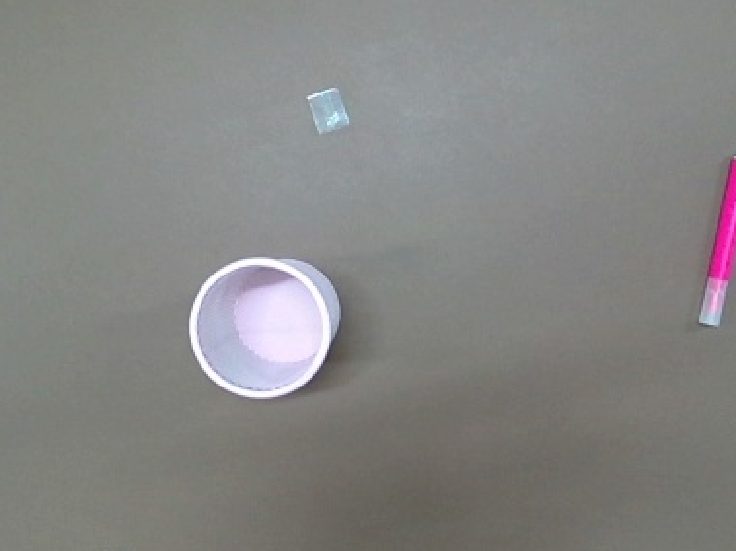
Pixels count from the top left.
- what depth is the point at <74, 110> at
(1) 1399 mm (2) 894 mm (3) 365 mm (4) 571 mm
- (4)
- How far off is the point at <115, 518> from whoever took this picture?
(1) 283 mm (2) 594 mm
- (2)
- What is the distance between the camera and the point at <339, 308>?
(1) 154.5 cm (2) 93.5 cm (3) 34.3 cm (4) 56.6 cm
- (4)
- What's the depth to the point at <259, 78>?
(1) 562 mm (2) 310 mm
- (1)
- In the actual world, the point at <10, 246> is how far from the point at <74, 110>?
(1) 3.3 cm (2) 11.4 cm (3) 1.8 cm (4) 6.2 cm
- (2)
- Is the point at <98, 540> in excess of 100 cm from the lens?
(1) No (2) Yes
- (1)
